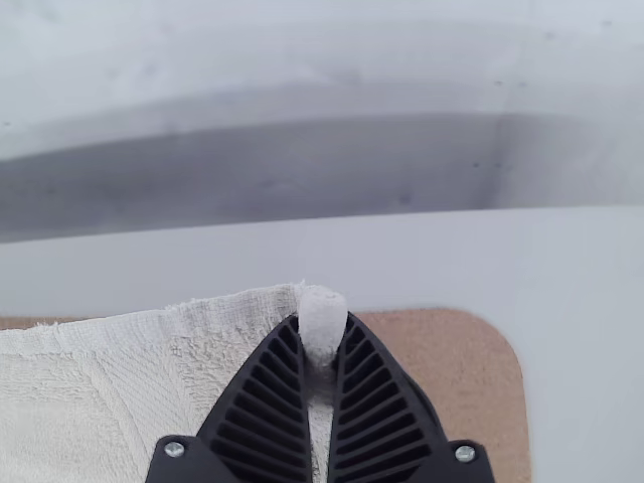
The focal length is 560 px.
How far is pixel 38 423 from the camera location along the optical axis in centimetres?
23.2

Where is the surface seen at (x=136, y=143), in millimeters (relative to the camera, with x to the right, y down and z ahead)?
(-233, -134, 624)

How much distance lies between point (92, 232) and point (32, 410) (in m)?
0.60

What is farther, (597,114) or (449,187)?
(449,187)

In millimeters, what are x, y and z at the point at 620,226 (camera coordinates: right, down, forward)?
(172, -16, 286)

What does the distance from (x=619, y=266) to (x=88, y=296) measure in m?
0.30

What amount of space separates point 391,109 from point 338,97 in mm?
62

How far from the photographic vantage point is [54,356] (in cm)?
24.1

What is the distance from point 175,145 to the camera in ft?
2.08

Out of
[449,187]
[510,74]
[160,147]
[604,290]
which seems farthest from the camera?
[449,187]

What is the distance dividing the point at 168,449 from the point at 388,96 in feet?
1.75

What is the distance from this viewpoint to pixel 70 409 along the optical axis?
23.4cm

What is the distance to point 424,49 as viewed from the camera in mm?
514

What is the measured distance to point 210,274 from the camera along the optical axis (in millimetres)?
282

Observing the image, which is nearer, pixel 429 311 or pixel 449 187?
pixel 429 311

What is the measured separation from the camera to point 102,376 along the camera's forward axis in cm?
23.6

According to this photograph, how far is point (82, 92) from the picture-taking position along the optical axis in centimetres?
53.7

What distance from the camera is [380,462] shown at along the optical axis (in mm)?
97

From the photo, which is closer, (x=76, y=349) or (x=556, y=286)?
(x=76, y=349)

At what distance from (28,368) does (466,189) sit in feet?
1.96

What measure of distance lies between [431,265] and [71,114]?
1.596 feet

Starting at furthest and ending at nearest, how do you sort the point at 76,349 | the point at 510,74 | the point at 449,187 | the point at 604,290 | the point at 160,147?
the point at 449,187
the point at 160,147
the point at 510,74
the point at 604,290
the point at 76,349

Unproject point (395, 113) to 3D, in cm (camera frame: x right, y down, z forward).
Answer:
(7.4, -15.7, 59.7)
